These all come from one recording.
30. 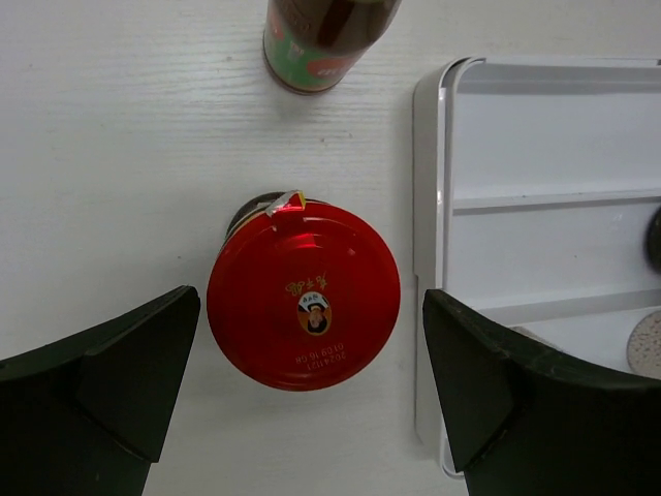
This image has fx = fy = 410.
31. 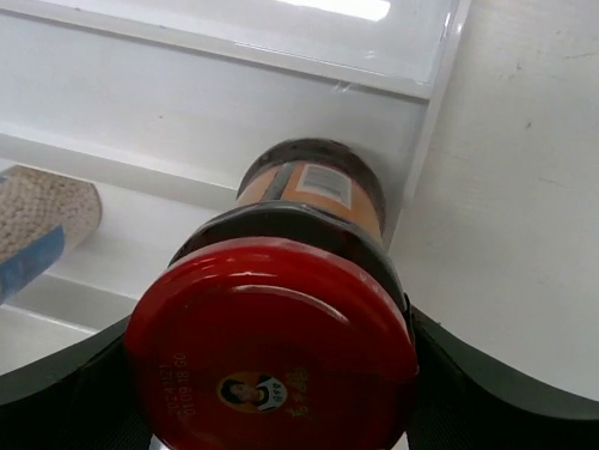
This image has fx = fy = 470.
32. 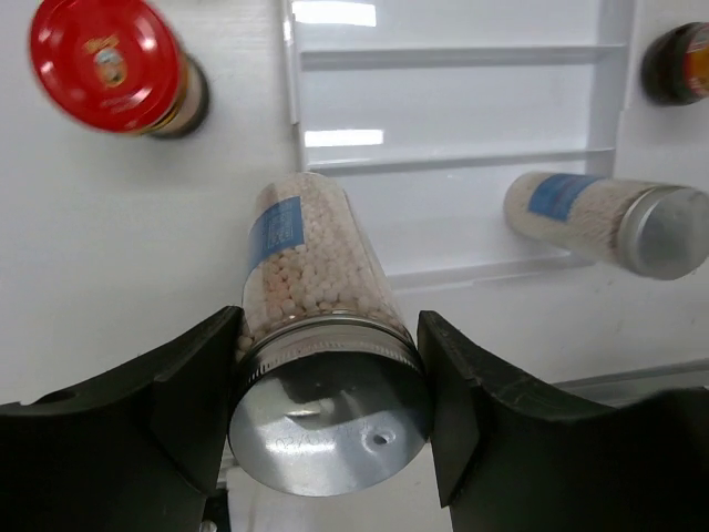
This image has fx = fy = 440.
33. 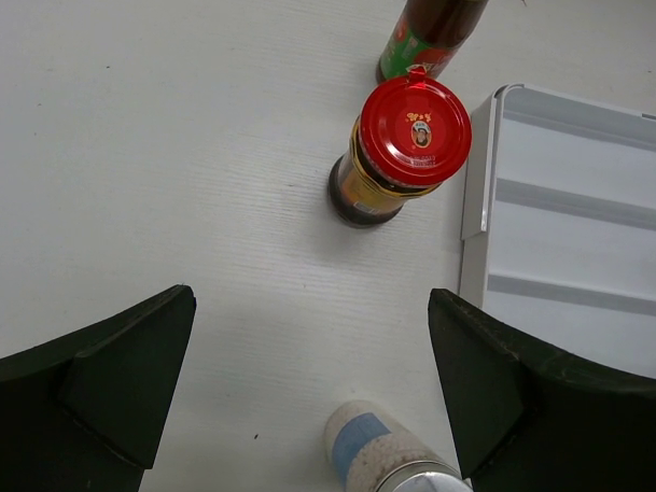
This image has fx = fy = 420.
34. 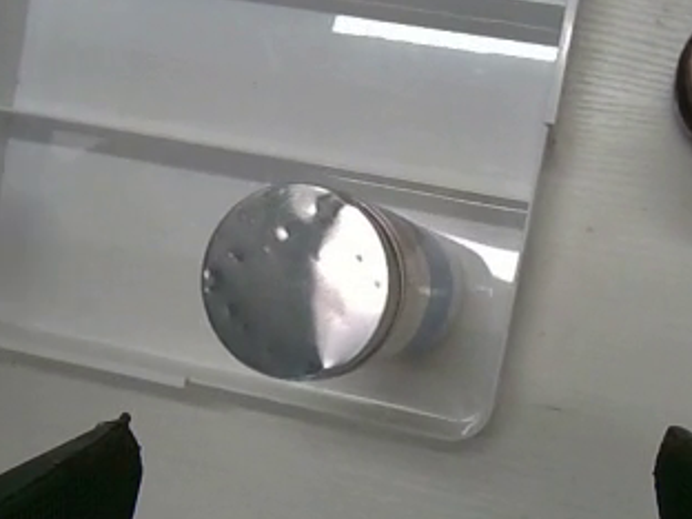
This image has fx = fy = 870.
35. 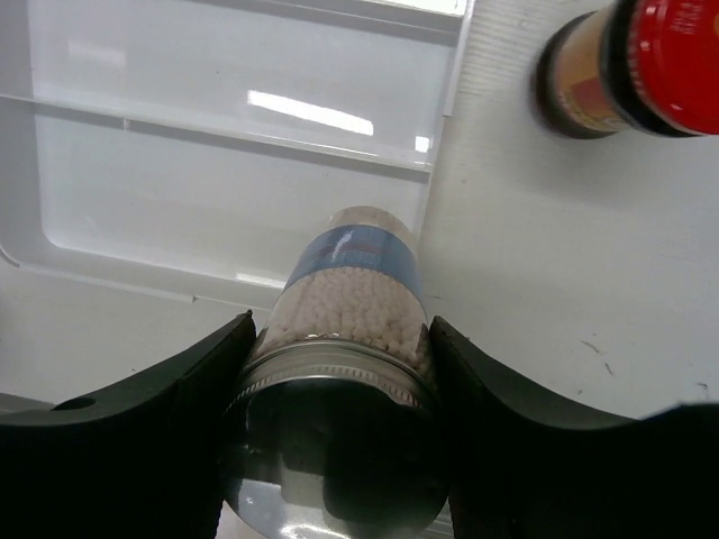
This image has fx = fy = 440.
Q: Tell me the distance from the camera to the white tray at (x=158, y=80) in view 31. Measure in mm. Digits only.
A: 262
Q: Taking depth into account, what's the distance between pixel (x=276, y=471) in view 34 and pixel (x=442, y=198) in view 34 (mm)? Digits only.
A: 151
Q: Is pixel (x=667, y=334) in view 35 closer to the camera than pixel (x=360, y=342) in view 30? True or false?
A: False
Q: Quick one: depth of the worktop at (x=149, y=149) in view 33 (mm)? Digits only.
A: 347
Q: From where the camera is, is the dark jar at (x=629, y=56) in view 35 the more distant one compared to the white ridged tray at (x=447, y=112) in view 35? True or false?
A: False
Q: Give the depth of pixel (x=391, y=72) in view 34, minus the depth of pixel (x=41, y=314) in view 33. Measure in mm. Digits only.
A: 88
